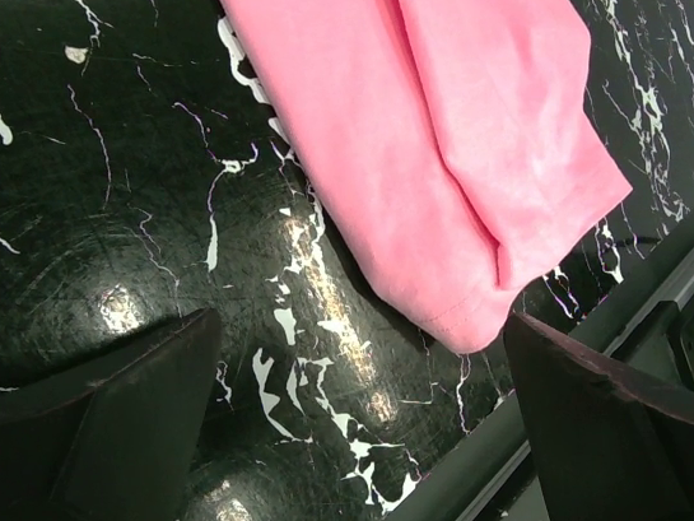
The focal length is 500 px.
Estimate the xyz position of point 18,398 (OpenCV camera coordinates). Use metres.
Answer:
(-0.053, 0.022, 0.081)

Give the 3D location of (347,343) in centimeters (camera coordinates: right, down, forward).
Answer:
(0.0, 3.3, 19.6)

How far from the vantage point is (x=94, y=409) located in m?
0.085

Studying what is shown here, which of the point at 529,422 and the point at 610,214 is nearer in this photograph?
the point at 529,422

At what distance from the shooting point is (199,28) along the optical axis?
0.182 meters

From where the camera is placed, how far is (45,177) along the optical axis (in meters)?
0.149

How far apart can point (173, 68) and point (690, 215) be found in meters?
0.434

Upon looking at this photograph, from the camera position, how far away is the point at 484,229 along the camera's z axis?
0.221m

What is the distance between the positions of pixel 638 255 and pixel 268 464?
0.950 feet

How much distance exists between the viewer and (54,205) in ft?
0.491

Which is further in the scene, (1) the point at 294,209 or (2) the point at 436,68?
(2) the point at 436,68

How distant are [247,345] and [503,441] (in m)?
0.153

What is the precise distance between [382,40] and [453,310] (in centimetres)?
12.3

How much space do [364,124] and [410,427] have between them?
12.8 centimetres

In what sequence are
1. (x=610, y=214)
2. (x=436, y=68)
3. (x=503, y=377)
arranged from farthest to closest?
1. (x=610, y=214)
2. (x=503, y=377)
3. (x=436, y=68)

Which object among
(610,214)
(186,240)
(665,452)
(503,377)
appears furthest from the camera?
(610,214)

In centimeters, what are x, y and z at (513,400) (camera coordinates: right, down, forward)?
(8.6, 7.2, 25.1)

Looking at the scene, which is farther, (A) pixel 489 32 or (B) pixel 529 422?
(A) pixel 489 32

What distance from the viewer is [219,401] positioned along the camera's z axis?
0.546 feet

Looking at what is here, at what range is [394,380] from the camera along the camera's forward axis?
20.6 centimetres

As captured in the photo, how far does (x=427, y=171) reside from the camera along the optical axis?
0.713 ft

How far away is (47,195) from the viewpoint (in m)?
0.149

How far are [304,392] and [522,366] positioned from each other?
86mm
